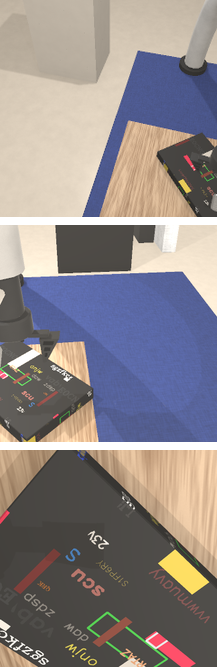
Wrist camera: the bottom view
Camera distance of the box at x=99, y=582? About 195 millimetres
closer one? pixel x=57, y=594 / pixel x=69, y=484 Pixel x=69, y=484
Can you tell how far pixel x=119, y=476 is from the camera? About 187 millimetres
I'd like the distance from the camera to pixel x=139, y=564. About 189 millimetres
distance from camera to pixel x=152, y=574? About 192 millimetres
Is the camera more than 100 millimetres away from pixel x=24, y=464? Yep
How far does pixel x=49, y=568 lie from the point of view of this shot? About 190 millimetres
